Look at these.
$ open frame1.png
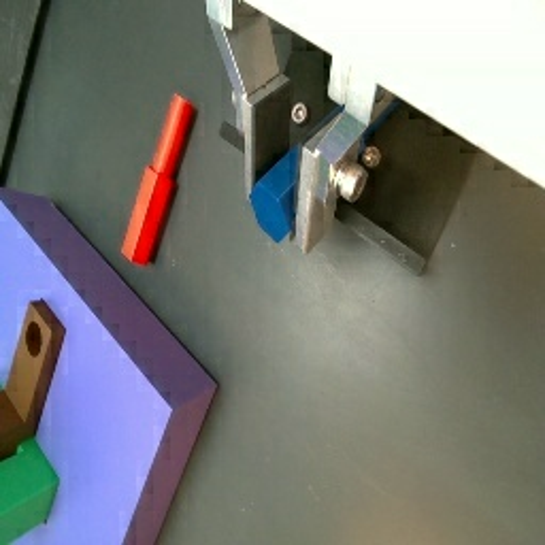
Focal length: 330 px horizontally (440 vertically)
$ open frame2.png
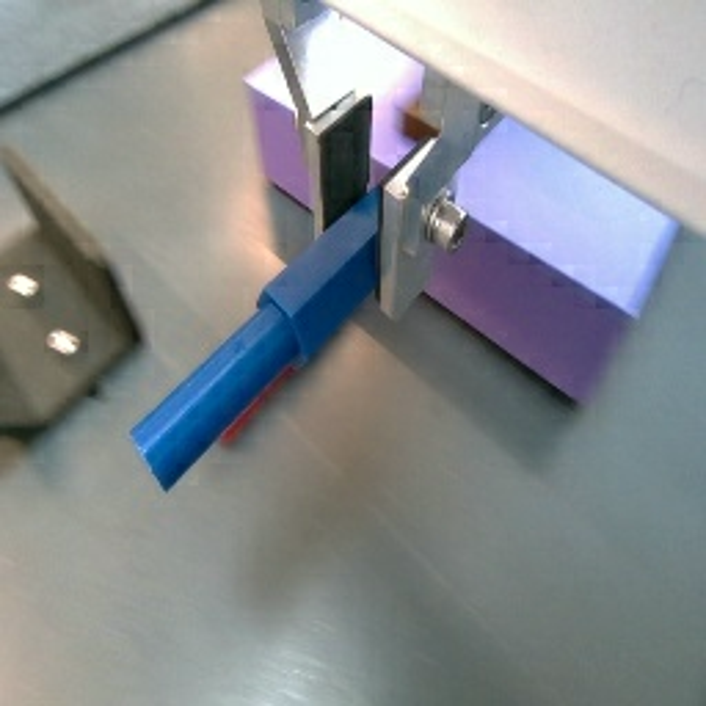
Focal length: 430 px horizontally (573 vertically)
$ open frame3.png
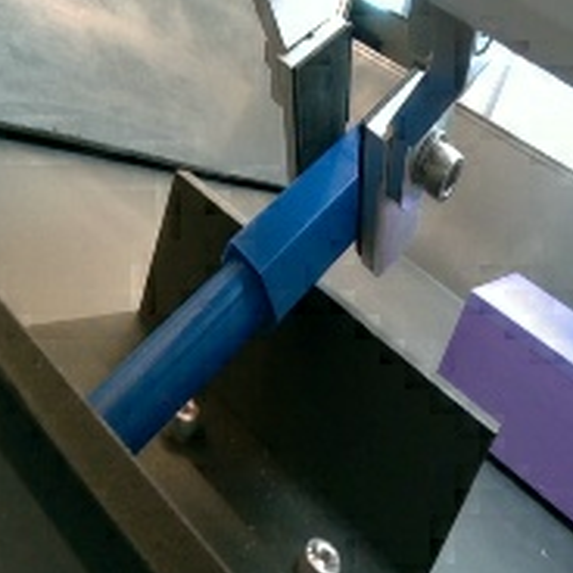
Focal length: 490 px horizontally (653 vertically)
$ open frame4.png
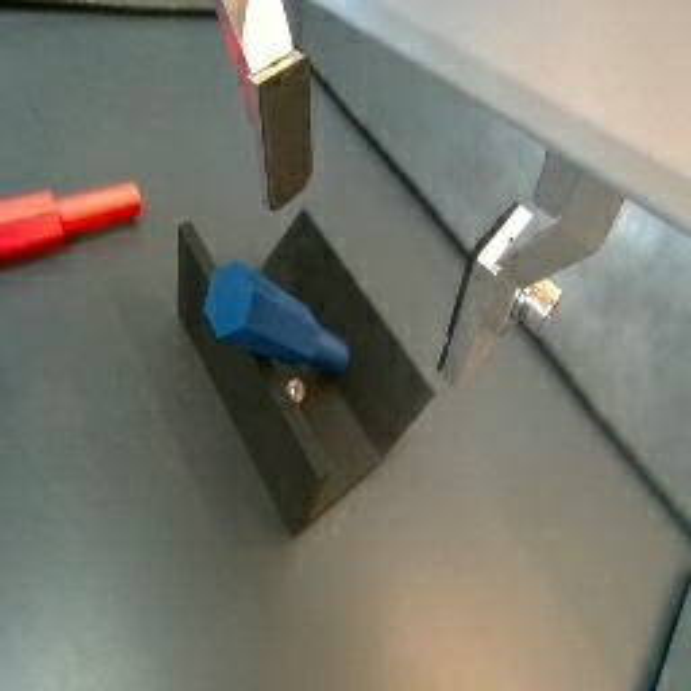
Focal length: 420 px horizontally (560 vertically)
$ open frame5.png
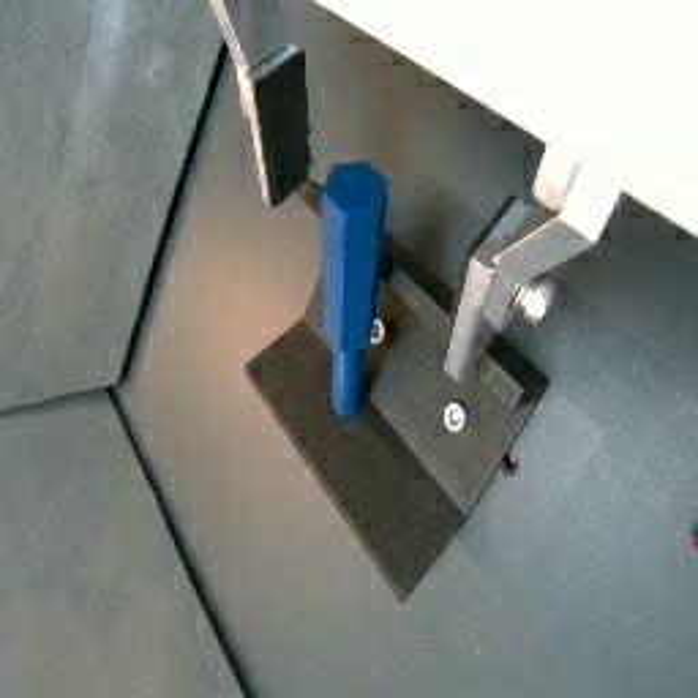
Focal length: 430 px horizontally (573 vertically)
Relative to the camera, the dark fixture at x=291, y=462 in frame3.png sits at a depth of 0.149 m.
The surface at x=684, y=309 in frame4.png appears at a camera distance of 0.298 m.
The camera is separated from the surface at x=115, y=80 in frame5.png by 0.296 m.
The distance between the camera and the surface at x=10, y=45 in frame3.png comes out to 0.284 m.
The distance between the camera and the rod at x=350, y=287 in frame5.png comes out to 0.154 m.
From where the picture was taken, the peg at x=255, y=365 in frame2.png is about 0.122 m away.
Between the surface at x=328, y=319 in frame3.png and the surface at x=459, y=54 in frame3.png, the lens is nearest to the surface at x=459, y=54 in frame3.png.
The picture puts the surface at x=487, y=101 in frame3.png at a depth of 0.576 m.
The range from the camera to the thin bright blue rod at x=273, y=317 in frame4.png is 0.166 m.
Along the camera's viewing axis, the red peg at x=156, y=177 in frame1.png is 0.246 m out.
